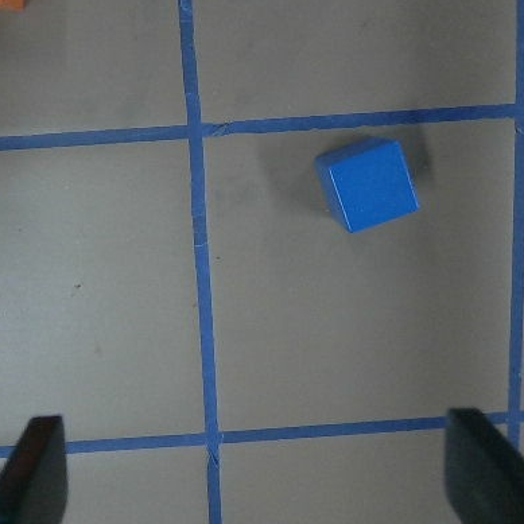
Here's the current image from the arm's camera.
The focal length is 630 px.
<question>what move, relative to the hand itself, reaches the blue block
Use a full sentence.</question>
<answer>The end effector reaches the blue block with its fingertips after moving 9.1cm right, 4.5cm up and 25.2cm forward.</answer>
